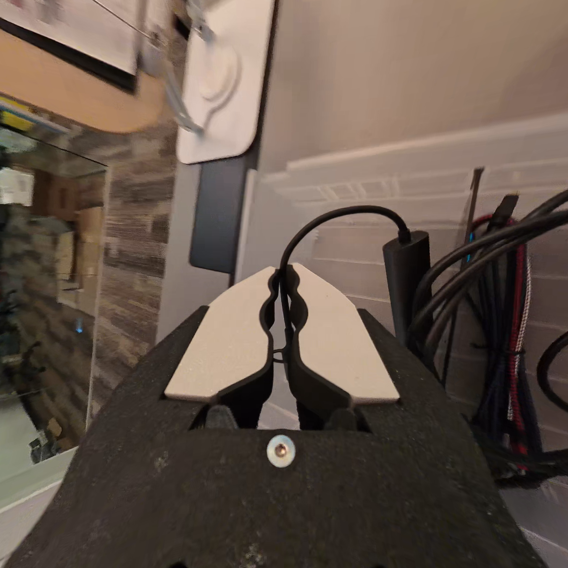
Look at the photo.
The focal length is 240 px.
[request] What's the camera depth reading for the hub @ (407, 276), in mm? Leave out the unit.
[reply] 131
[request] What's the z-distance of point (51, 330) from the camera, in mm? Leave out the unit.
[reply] 2970
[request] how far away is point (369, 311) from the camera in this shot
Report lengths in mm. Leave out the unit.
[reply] 231
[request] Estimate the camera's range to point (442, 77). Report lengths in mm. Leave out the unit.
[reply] 205
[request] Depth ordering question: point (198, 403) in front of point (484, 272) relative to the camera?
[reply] Yep
